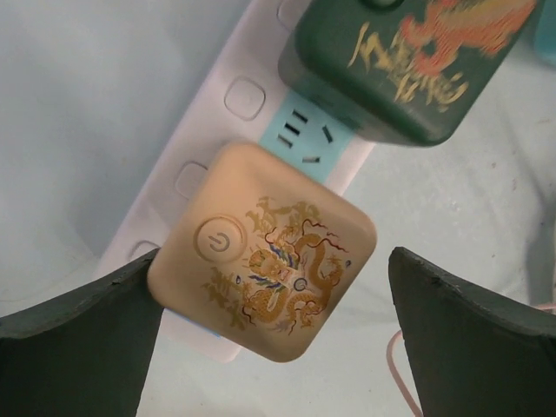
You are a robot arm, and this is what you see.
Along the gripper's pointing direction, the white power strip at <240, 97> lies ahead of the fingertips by 6 centimetres.
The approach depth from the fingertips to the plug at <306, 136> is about 5 centimetres.
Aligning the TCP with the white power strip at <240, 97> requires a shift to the left.
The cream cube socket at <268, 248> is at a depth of 11 centimetres.
